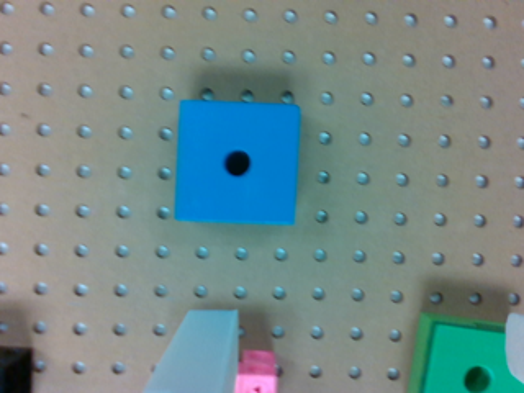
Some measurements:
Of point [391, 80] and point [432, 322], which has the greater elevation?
Point [432, 322] is higher.
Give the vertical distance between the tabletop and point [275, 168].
Its height is 3.0 cm.
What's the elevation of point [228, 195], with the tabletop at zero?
It's 3.0 cm up.
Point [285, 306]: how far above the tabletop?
Its height is 0.0 cm.
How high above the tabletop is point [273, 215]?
Its height is 3.0 cm.
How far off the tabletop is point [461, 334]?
It's 3.1 cm up.
